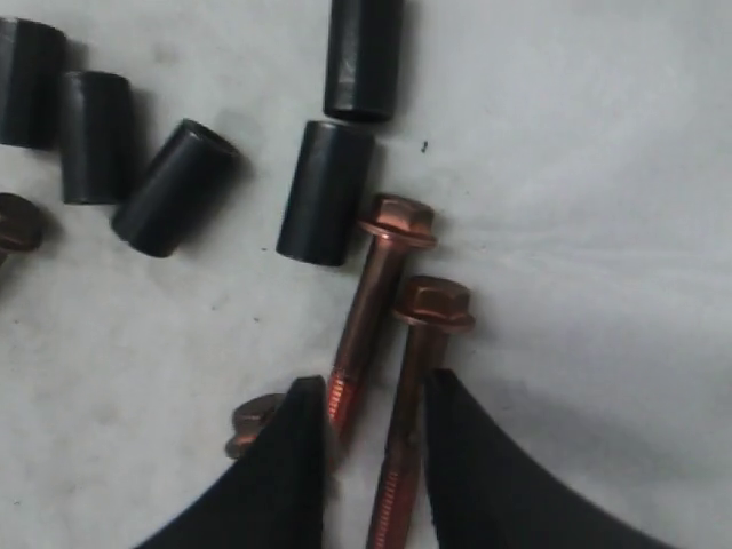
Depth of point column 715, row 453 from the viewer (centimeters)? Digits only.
14.4

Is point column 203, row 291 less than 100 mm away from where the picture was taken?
nope

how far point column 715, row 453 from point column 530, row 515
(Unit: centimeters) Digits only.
10.1

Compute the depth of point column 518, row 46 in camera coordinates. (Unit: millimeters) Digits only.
154

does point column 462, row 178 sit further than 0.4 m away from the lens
nope

